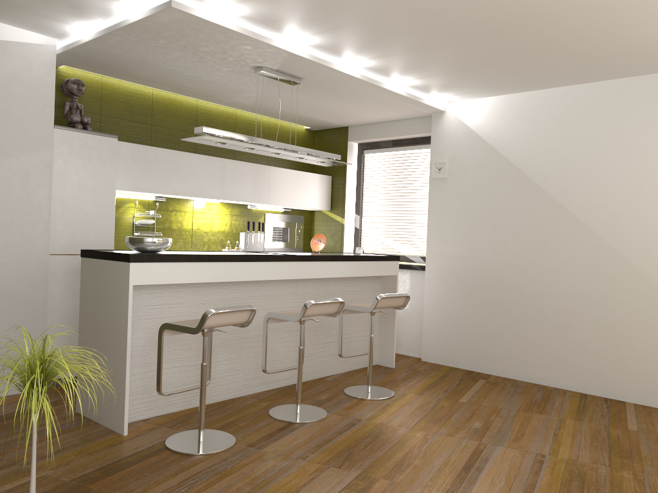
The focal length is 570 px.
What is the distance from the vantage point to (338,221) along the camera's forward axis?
7090 mm

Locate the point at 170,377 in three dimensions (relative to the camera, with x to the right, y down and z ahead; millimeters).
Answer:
(-1117, 922, 4020)

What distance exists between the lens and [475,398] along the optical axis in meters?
4.72

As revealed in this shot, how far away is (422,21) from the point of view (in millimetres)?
3803

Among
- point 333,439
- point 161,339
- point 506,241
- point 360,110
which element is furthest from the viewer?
point 360,110

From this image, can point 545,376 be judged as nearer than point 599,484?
No

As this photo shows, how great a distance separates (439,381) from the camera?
525 cm

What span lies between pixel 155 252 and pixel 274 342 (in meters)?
1.33

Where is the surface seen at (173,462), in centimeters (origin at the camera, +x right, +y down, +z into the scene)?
(-86, 120, 317)

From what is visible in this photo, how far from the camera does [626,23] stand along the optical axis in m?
3.70

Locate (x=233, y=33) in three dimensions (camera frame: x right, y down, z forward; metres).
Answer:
(-0.66, -1.47, 3.93)

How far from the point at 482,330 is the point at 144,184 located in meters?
3.54

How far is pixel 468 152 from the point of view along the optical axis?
5817 mm

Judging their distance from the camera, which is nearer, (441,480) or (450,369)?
(441,480)

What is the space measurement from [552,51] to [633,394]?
114 inches

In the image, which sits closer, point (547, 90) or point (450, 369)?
point (547, 90)

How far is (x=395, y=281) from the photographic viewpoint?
226 inches

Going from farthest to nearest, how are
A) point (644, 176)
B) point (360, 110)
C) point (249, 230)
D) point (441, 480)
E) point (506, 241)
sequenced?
point (249, 230), point (360, 110), point (506, 241), point (644, 176), point (441, 480)

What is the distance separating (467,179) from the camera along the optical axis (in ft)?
19.1

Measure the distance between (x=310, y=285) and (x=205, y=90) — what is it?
2185 millimetres

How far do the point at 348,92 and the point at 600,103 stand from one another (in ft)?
7.33

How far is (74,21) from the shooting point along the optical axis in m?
4.06

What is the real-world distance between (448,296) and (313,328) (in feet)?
5.35
